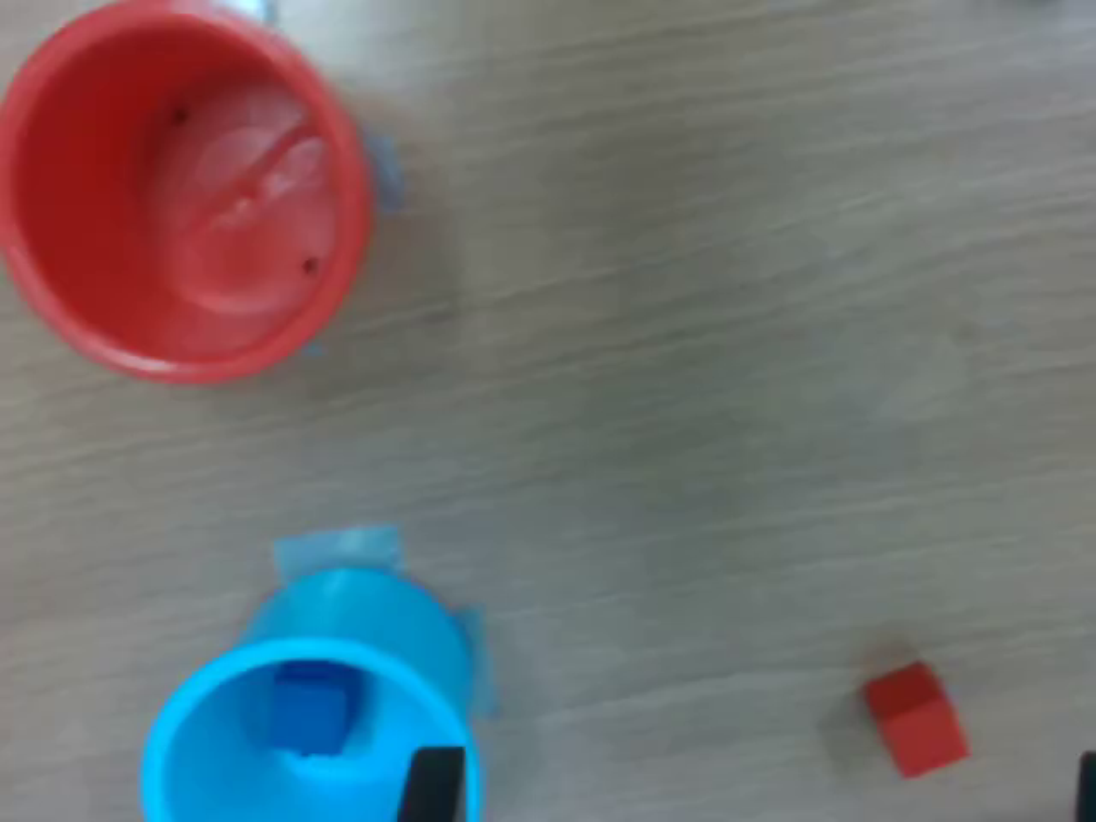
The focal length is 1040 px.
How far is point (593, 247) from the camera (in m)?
0.345
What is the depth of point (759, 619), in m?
0.380
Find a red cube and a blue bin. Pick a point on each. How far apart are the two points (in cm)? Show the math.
Red cube: at (908, 701), depth ~ 36.9 cm
Blue bin: at (214, 769), depth ~ 34.6 cm
Offset in the image plane ~ 23.6 cm
Depth offset = 36.9 - 34.6 = 2.3 cm
Distance = sqrt(offset in the image plane**2 + depth offset**2) = sqrt(23.6**2 + 2.3**2) = 23.7 cm
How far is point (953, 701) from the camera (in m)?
0.389
